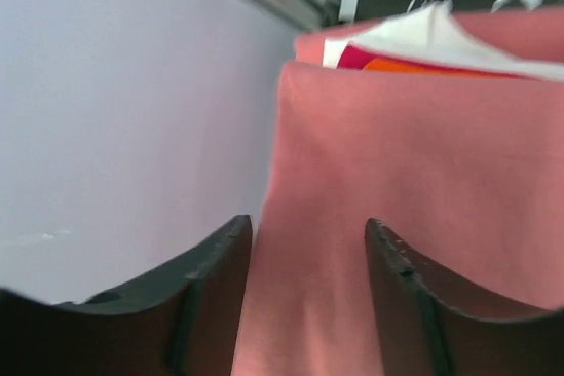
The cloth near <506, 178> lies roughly 8.3 centimetres from the fingertips.
